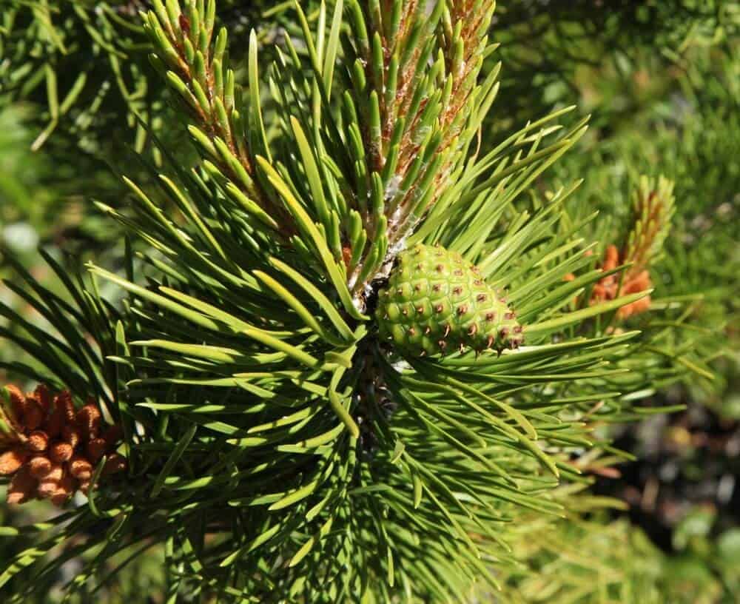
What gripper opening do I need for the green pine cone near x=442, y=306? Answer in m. Roughly 0.029 m
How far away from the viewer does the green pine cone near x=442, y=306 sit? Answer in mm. Roughly 351 mm
